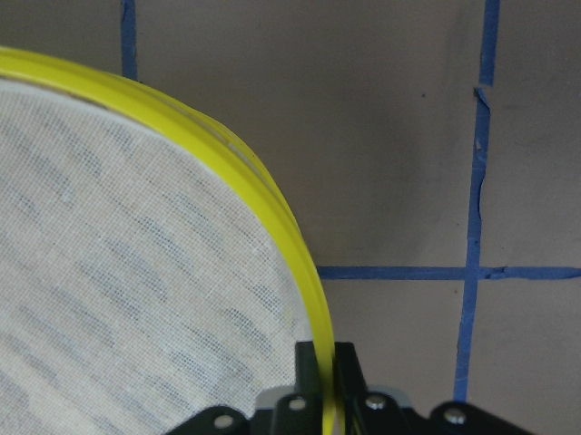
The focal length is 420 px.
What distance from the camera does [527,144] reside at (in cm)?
29.4

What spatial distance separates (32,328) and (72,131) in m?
0.080

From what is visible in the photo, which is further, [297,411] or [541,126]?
[541,126]

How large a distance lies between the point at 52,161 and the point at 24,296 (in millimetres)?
55

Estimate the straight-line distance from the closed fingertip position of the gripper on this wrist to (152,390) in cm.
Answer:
7.0

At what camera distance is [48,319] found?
16.2 cm

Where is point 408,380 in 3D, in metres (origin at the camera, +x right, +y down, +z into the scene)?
(0.087, 0.123, 0.319)

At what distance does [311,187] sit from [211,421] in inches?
8.16

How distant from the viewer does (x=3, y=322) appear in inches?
6.30

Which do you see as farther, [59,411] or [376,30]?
[376,30]

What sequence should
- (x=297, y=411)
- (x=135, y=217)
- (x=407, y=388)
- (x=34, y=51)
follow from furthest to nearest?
(x=407, y=388), (x=34, y=51), (x=135, y=217), (x=297, y=411)

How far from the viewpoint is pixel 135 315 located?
16.5 cm

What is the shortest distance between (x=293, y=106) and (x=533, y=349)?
254mm

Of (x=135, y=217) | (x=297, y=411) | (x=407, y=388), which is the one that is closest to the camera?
(x=297, y=411)

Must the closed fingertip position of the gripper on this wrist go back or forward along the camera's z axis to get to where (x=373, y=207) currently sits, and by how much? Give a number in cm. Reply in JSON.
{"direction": "forward", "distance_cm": 13.8}

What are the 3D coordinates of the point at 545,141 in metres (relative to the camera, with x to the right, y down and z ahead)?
(0.176, -0.053, 0.293)

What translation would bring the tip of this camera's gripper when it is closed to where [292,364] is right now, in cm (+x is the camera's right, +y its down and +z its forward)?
(-1.2, 0.0, 0.6)

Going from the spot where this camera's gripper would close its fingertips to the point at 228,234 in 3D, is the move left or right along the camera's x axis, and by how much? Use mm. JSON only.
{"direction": "left", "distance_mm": 35}

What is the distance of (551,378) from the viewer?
1.055 ft

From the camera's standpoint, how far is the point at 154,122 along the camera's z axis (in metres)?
0.118

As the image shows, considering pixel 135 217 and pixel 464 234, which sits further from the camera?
pixel 464 234

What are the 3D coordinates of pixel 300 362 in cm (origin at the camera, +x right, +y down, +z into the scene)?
(0.3, 4.8, 14.1)

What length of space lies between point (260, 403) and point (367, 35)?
244 mm

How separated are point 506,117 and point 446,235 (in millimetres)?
91

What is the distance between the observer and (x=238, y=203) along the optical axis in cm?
14.7

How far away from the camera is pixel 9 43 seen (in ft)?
0.911

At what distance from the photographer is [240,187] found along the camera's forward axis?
5.00 inches
